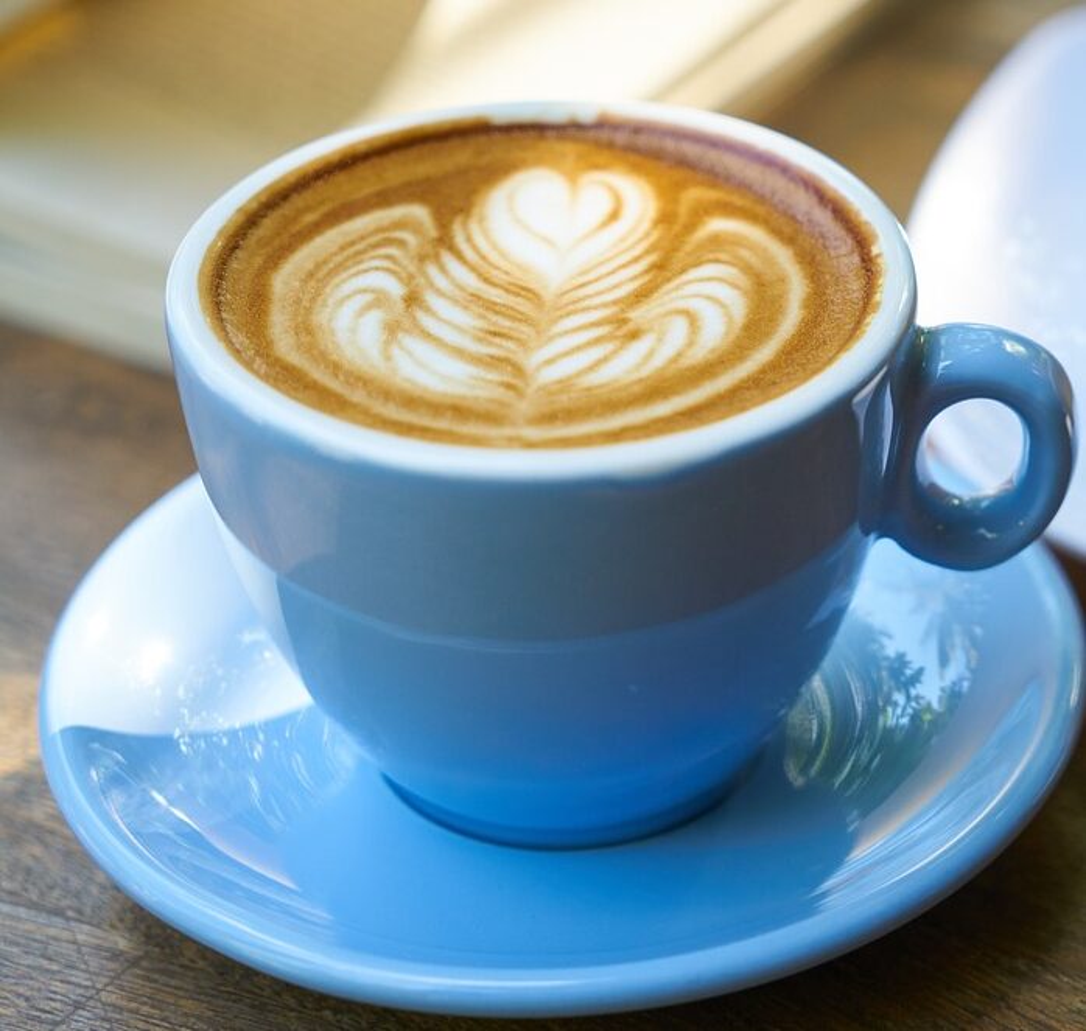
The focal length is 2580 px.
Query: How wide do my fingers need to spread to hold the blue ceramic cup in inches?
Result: Close to 3.7 in.
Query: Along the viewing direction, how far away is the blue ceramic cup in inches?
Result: Approximately 12.4 in.
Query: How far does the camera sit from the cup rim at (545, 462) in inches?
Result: Estimated at 12.2 in.
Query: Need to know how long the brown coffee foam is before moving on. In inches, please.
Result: close to 3.7 in
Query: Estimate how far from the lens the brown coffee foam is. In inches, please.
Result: Close to 13.8 in.
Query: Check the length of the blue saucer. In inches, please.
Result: Roughly 5.4 in.
